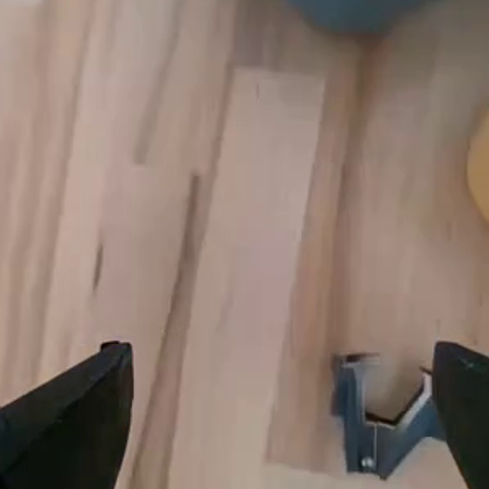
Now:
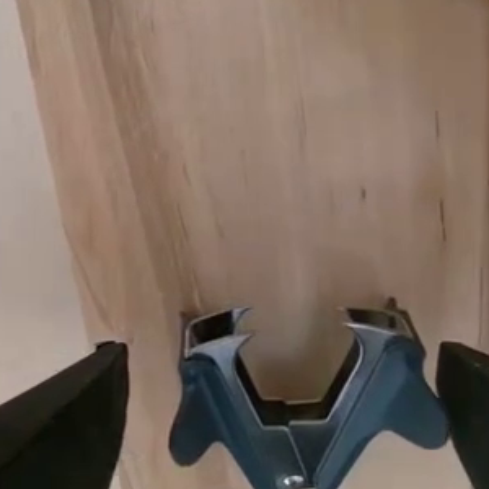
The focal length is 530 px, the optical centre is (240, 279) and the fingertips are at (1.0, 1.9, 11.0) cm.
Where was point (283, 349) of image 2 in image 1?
[378, 392]
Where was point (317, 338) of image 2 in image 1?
[395, 390]
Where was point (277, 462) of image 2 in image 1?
[364, 447]
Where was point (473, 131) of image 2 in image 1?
out of view
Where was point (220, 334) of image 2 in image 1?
[358, 360]
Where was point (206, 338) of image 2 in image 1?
[350, 361]
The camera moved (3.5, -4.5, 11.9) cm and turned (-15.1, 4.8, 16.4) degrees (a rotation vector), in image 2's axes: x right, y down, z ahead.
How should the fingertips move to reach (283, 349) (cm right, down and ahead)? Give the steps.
Same point in image 1: (378, 392)
Lens distortion: small
Corrected for the turn = (378, 392) rotated by (15.1, -4.8, -16.4) degrees = (336, 216)
Shift in y = 216 - 349 = -133 px
Pixels from centre = 216 - 279 = -63 px
Depth = (focal length * move down - pixels from centre * move ahead) / shift = (530 * (-4.5) - (-63) * 11.9) / (-133) = (-2385 - (-749.7)) / (-133) = -1635.3 / (-133) = 12.3 cm
Right of the camera = (x - centre x) * depth / focal length = (283 - 240) * 12.3 / 530 = 1.0 cm
Down from the camera = (y - centre y) * depth / focal length = (349 - 279) * 12.3 / 530 = 1.6 cm
From the fingertips = (right, down, depth) - fingertips = (1.0, 1.6, 12.3) - (1.0, 1.9, 11.0) = (0.0, -0.3, 1.3) cm
Would closing now pinch that exact spot? maybe
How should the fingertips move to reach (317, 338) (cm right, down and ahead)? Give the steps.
Same point in image 1: (395, 390)
Lens distortion: small
Corrected for the turn = (395, 390) rotated by (15.1, -4.8, -16.4) degrees = (351, 209)
Shift in y = 209 - 338 = -129 px
Pixels from centre = 209 - 279 = -70 px
Depth = (focal length * move down - pixels from centre * move ahead) / shift = (530 * (-4.5) - (-70) * 11.9) / (-129) = (-2385 - (-833)) / (-129) = -1552 / (-129) = 12.0 cm
Right of the camera = (x - centre x) * depth / focal length = (317 - 240) * 12.0 / 530 = 1.7 cm
Down from the camera = (y - centre y) * depth / focal length = (338 - 279) * 12.0 / 530 = 1.3 cm
From the fingertips = (right, down, depth) - fingertips = (1.7, 1.3, 12.0) - (1.0, 1.9, 11.0) = (0.7, -0.6, 1.0) cm
Would closing now pinch that exact spot? maybe
